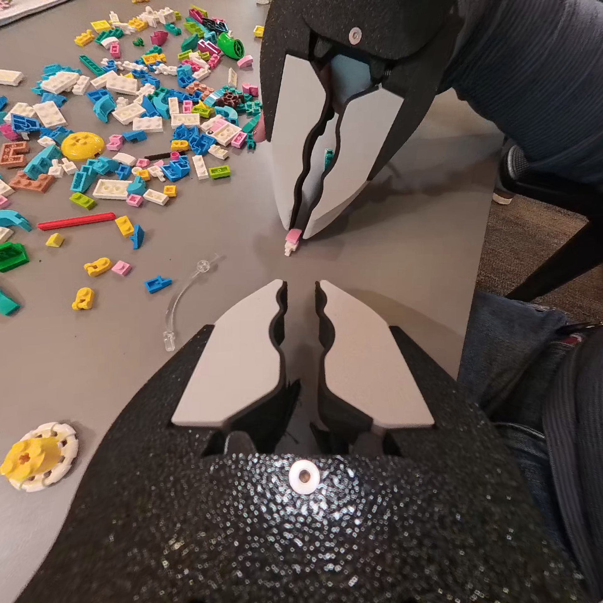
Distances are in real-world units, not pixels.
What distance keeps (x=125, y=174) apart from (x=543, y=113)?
32.7 cm

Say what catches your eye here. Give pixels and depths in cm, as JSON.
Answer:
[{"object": "grey desk", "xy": [210, 298], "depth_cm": 16.4}, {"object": "red rod", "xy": [76, 221], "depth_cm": 17.7}]

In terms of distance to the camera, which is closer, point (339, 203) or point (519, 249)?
point (339, 203)

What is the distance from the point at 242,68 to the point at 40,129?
19.8cm

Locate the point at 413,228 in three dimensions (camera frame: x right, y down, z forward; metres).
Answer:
(0.088, -0.057, 0.199)

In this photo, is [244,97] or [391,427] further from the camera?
[244,97]

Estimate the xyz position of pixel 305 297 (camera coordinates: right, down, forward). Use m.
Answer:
(0.003, -0.003, 0.169)

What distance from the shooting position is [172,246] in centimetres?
17.8

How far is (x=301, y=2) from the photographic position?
11.8cm

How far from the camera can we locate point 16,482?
114 millimetres

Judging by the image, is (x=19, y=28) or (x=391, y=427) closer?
(x=391, y=427)

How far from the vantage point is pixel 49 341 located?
0.147 m

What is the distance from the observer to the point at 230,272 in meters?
0.173

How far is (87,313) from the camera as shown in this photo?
155mm

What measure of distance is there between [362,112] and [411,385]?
0.457 ft

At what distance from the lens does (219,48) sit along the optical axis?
0.279 meters

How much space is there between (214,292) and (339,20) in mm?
154

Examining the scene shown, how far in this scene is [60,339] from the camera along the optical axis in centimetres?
14.8
